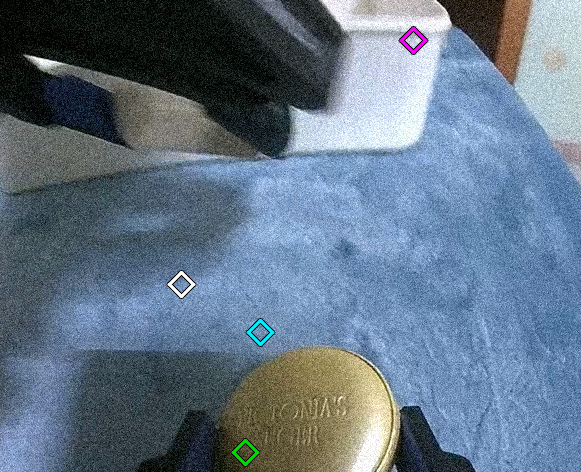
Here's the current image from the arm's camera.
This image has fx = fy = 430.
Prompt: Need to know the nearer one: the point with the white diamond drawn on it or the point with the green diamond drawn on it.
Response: point with the green diamond drawn on it

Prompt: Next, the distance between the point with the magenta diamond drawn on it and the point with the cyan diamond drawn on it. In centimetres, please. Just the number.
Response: 15.3

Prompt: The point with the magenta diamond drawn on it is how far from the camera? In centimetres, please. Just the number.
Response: 18.8

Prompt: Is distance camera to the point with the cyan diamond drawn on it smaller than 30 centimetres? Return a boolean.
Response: true

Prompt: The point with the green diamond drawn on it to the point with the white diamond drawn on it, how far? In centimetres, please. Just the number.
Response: 10.4

